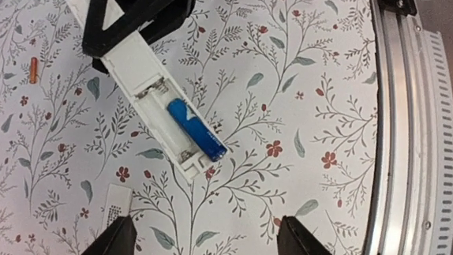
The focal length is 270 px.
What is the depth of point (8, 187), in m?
0.288
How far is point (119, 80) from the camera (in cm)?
15.2
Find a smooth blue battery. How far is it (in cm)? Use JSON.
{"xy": [178, 109], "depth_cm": 15.2}
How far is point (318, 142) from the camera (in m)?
0.274
